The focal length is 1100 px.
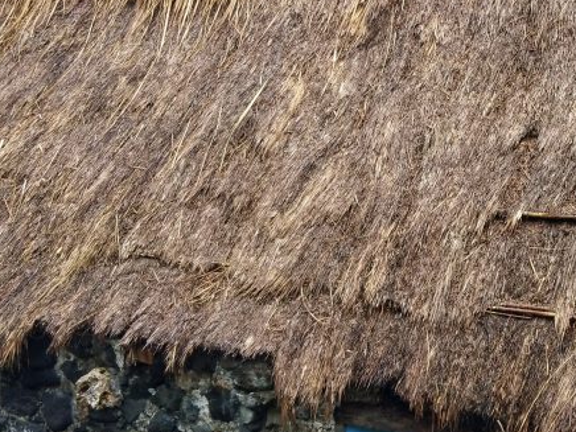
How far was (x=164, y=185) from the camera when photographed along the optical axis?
671cm

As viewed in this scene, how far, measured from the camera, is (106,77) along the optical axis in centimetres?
774

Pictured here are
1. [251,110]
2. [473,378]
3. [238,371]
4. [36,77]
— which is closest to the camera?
[473,378]

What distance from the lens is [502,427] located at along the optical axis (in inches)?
186

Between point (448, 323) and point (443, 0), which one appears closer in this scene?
point (448, 323)

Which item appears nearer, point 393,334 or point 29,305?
point 393,334

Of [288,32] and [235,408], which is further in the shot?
[288,32]

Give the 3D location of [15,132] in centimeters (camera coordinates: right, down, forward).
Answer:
(-182, -56, 773)

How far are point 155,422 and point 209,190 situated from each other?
1.36 m

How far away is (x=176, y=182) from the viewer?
667cm

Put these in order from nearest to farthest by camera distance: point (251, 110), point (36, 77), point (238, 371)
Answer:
1. point (238, 371)
2. point (251, 110)
3. point (36, 77)

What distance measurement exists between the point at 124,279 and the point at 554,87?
2.61 meters

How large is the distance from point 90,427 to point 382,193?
2231 millimetres

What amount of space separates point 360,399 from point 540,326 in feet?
3.51

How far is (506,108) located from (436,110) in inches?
16.2

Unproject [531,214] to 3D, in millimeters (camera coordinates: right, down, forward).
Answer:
(1168, -7, 5190)

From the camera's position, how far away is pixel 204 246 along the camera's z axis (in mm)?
6226

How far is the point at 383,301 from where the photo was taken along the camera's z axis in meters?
5.33

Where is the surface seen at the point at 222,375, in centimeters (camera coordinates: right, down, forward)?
(-34, 85, 588)

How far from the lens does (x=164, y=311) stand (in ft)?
19.7

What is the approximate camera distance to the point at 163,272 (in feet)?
20.5

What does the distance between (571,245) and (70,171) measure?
3.50 metres

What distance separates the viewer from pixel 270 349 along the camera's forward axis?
547cm
